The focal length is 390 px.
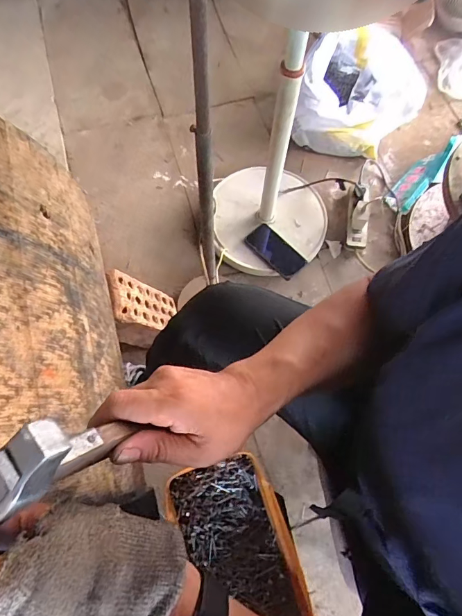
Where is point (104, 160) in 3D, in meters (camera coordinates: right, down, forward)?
(-0.360, -0.420, 1.121)

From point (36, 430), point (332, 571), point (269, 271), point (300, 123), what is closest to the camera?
point (36, 430)

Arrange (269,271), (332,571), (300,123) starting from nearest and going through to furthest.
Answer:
(332,571) → (269,271) → (300,123)

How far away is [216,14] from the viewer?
4.050 feet

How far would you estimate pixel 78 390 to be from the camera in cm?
39.3

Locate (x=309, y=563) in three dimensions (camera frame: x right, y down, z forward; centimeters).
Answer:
(15.7, 51.4, 79.2)

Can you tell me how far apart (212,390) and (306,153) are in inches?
39.59

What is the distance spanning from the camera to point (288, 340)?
391mm

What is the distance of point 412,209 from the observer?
1.07 m

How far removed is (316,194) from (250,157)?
282 mm

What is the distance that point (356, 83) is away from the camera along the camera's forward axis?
45.69 inches

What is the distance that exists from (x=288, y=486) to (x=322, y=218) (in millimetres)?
660

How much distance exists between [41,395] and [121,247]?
716mm

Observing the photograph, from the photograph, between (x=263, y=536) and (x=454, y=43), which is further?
(x=454, y=43)

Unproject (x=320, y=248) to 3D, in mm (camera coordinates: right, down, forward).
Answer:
(231, -154, 1021)

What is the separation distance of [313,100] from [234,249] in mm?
497

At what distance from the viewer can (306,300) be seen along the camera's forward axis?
1008 mm

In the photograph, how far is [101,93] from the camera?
123.9 centimetres

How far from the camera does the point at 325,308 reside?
42.0 centimetres

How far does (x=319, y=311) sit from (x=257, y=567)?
295 millimetres

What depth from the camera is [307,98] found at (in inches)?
43.65

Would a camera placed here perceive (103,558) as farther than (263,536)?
No

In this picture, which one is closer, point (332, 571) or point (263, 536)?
point (263, 536)
